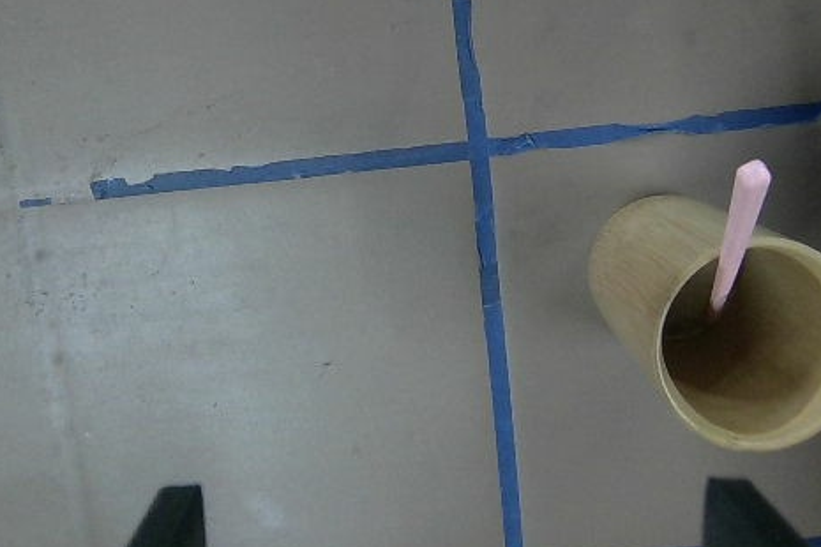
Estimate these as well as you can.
The gripper's remaining advance to be level with the cup is 7.5 inches.
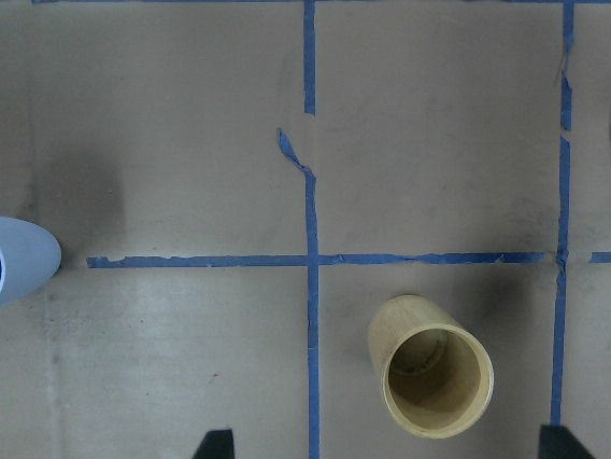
The gripper's remaining advance to be level with the cup seen at (434, 369) is 11.6 inches.
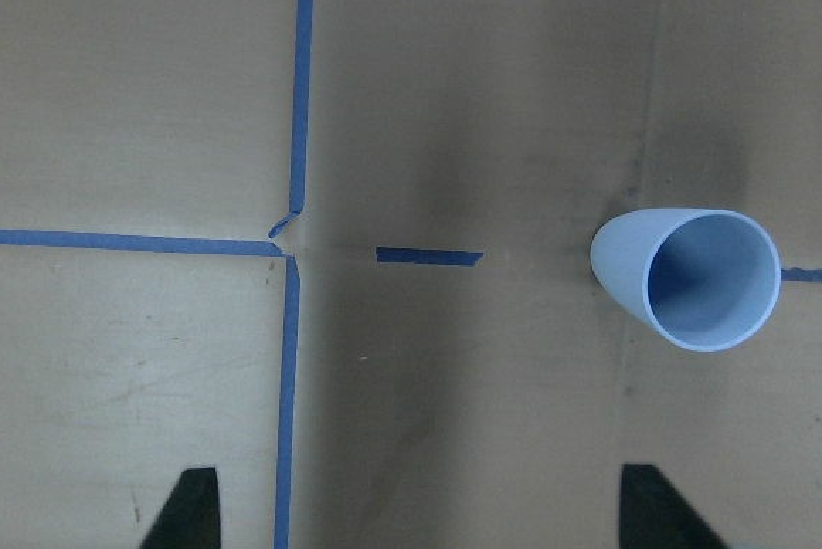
The gripper's remaining advance to be level with the cup is 10.6 inches.
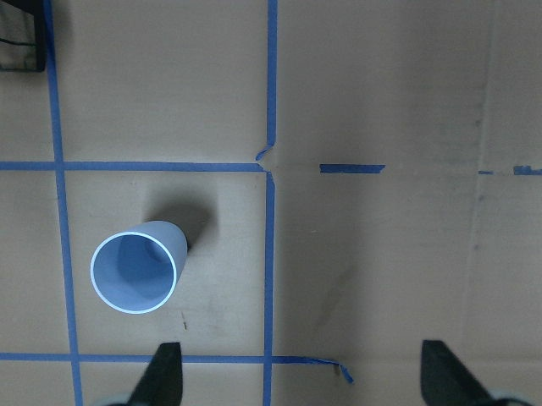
The gripper's remaining advance to be level with the cup is 10.9 inches.
